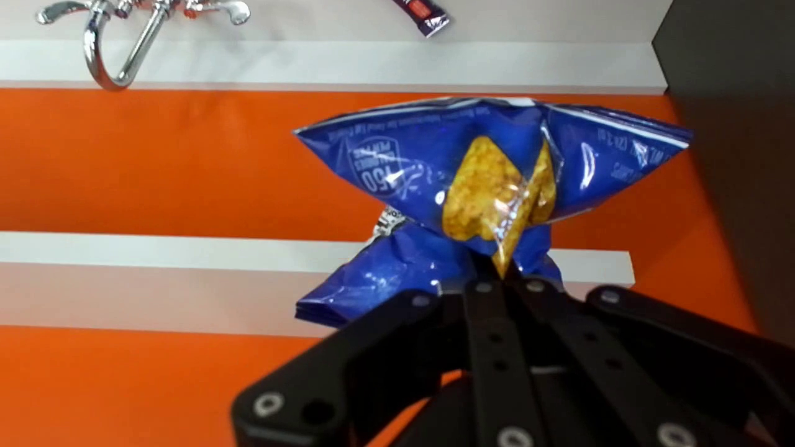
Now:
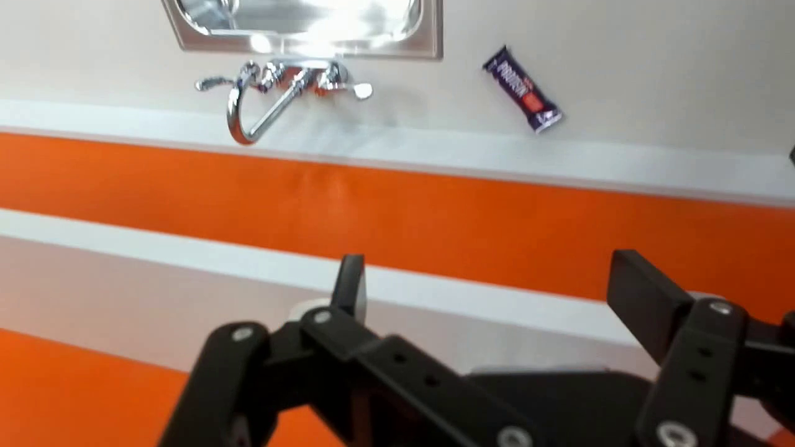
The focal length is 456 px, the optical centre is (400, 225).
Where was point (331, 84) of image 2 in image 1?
[201, 5]
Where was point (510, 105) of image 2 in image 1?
[398, 11]
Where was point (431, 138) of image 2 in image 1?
[323, 51]
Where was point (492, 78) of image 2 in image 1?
out of view
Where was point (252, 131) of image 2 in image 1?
[121, 75]
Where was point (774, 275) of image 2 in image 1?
hidden
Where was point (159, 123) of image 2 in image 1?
[7, 57]
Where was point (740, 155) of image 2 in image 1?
[615, 45]
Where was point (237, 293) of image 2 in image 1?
[146, 283]
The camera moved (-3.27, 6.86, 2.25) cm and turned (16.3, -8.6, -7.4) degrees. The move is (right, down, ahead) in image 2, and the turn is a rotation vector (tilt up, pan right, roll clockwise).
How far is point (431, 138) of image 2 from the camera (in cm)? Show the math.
Match in image 1: (323, 51)
Lens distortion: small
Without the rotation = (323, 51) rotated by (-16.3, 8.6, 7.4) degrees = (408, 186)
Shift in y = 186 - 138 = 48 px
Pixels from centre = 186 - 225 = -39 px
Depth = (focal length · move down - pixels from centre · move ahead) / shift = (456 · 6.86 - (-39) · 2.25) / 48 = (3128.16 - (-87.75)) / 48 = 3215.91 / 48 = 67.0 cm
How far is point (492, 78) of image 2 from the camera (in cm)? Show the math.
Match in image 1: out of view, so can't triangulate
Depth by eye ≈ 61.4 cm
